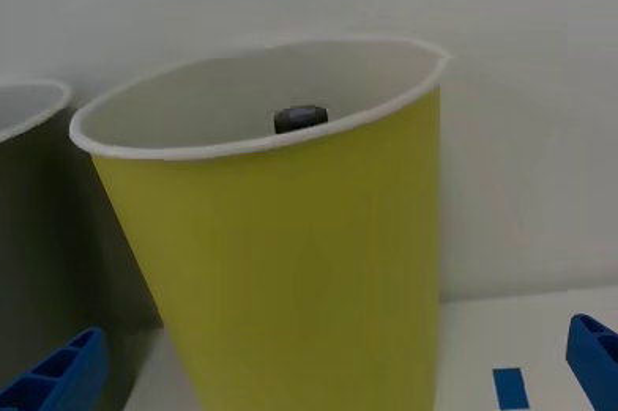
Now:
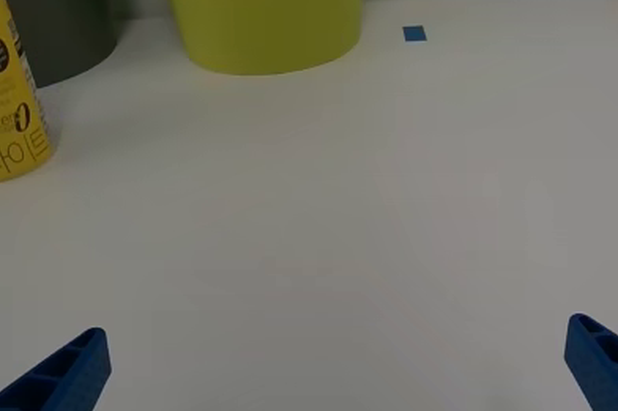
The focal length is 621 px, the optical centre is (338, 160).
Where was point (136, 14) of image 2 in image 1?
[161, 324]
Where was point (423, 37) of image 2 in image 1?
[522, 398]
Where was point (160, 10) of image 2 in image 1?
hidden
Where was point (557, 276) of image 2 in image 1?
out of view
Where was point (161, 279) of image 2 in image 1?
out of view
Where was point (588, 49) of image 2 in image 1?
out of view
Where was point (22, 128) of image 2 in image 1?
out of view
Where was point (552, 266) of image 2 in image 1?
out of view
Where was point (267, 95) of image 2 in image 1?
out of view
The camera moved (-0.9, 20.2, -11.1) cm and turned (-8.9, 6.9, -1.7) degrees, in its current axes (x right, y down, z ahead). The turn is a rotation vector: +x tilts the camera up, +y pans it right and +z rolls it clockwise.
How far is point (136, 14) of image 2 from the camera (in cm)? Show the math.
Match in image 1: (161, 324)
Lens distortion: small
Without the rotation = (161, 324) rotated by (8.9, -6.9, 1.7) degrees = (80, 222)
Shift in y = 222 - 14 = 208 px
Pixels from centre = 222 - 160 = 62 px
Depth = (focal length * move down - pixels from centre * move ahead) / shift = (621 * 20.2 - 62 * (-11.1)) / 208 = (12544.2 - (-688.2)) / 208 = 13232.4 / 208 = 63.6 cm
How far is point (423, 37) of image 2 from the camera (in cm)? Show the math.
Match in image 1: (522, 398)
Lens distortion: small
Without the rotation = (522, 398) rotated by (8.9, -6.9, 1.7) degrees = (431, 292)
Shift in y = 292 - 37 = 255 px
Pixels from centre = 292 - 160 = 132 px
Depth = (focal length * move down - pixels from centre * move ahead) / shift = (621 * 20.2 - 132 * (-11.1)) / 255 = (12544.2 - (-1465.2)) / 255 = 14009.4 / 255 = 54.9 cm
